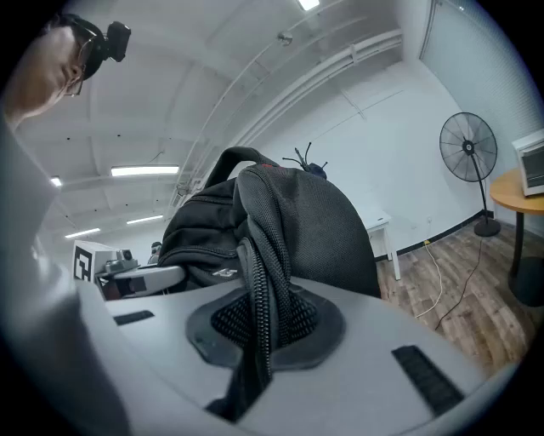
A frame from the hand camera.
Operator: The surface at [219, 133] and the surface at [184, 182]: distance? Reply in plain English.
Robot: A string stretched from the surface at [219, 133] to the surface at [184, 182] would measure 1.83 m.
Operator: In terms of distance to the camera, which is greater: the surface at [184, 182] or the surface at [163, 163]? Reply in plain English.
Robot: Measured from the camera, the farther of the surface at [184, 182] and the surface at [163, 163] is the surface at [184, 182].
Operator: Compute the depth difference, the surface at [195, 178] minus the surface at [219, 133]. Reply in plain English.
Robot: The depth gap between the surface at [219, 133] and the farther surface at [195, 178] is 0.61 m.
Operator: From where this photo was taken, how far away is the surface at [325, 155]? Reply in plain English.
Robot: Seen from the camera, the surface at [325, 155] lies at a depth of 1.78 m.
Operator: how about the surface at [175, 177], is it farther than 7 m from the camera
(yes/no)
Robot: no
Operator: What's the camera depth reading for the surface at [373, 121]? Reply in plain English.
Robot: The camera is separated from the surface at [373, 121] by 1.26 m.
Operator: how far apart the surface at [175, 177] and the surface at [163, 163]
Reply in plain English.
Robot: Between the surface at [175, 177] and the surface at [163, 163], the distance is 0.55 m.
Operator: If you stretched a string from the surface at [195, 178] straight to the surface at [373, 121], how long would it be? Reply in plain English.
Robot: The 3D distance between the surface at [195, 178] and the surface at [373, 121] comes to 3.90 m.
